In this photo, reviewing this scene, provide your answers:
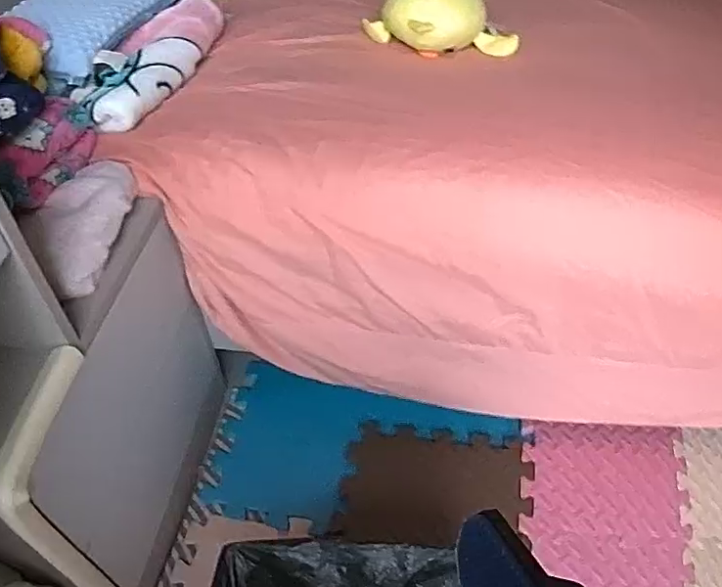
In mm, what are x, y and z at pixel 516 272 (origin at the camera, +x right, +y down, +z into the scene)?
(200, -29, 753)

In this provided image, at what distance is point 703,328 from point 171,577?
33.49 inches

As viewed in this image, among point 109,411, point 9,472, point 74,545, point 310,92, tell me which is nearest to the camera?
point 9,472

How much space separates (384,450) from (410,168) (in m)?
0.454

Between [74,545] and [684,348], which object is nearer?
[74,545]

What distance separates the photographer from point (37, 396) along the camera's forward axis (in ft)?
1.702

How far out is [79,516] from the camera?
0.581m

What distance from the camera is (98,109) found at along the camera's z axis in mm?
769

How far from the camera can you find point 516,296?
77.3cm

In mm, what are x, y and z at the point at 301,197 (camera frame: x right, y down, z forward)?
(-71, -121, 746)

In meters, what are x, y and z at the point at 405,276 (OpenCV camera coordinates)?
(0.058, -0.022, 0.778)

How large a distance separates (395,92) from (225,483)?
2.160 ft

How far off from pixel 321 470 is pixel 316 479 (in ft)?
0.062

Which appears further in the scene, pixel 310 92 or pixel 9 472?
pixel 310 92

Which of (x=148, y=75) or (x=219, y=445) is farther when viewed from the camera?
(x=219, y=445)

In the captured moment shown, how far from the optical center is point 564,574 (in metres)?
0.769

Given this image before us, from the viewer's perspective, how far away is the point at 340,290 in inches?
31.81

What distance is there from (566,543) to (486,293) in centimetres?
38.7

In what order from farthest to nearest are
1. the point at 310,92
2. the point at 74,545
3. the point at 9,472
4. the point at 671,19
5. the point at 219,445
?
1. the point at 671,19
2. the point at 219,445
3. the point at 310,92
4. the point at 74,545
5. the point at 9,472

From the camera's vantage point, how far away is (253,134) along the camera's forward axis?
77.6 centimetres

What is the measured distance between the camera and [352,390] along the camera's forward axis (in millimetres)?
1033

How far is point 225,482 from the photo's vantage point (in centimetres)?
91.2

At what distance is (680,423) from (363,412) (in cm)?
54.5
